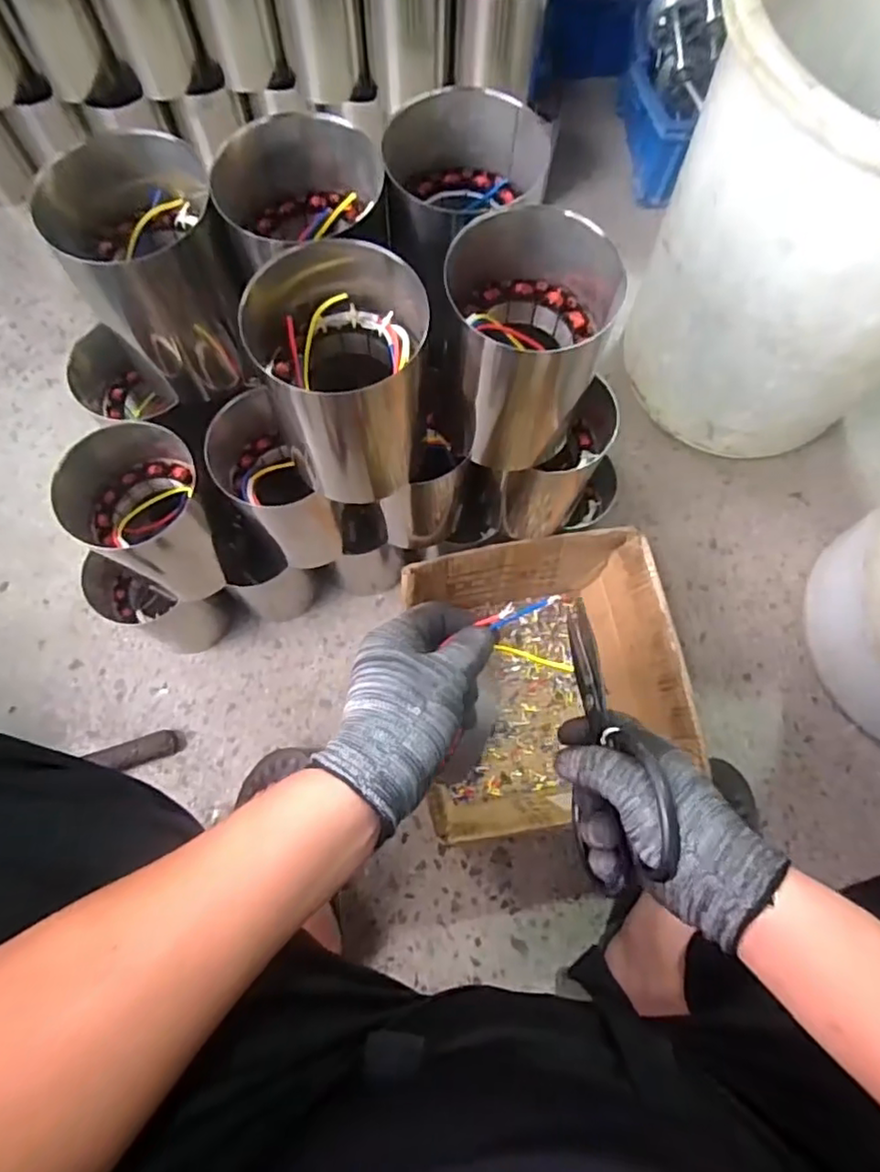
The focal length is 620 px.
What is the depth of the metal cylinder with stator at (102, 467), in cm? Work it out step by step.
Edges: (129, 421), (179, 600)
True size ≈ 19.0 cm
Apparent size = √((179 - 129)² + (600 - 421)²) = 186 px
Distance = focal length · true size / apparent size = 620 · 19.0 / 186 = 63.3 cm
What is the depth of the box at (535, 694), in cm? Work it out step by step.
Edges: (511, 542), (561, 828)
True size ≈ 34.4 cm
Apparent size = √((561 - 511)² + (828 - 542)²) = 290 px
Distance = focal length · true size / apparent size = 620 · 34.4 / 290 = 73.5 cm
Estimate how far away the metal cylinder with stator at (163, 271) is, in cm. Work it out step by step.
Edges: (82, 142), (244, 382)
True size ≈ 23.8 cm
Apparent size = √((244 - 82)² + (382 - 142)²) = 290 px
Distance = focal length · true size / apparent size = 620 · 23.8 / 290 = 50.9 cm
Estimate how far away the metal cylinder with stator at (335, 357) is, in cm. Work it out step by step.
Edges: (337, 239), (337, 503)
True size ≈ 21.1 cm
Apparent size = 503 - 239 = 264 px
Distance = focal length · true size / apparent size = 620 · 21.1 / 264 = 49.6 cm
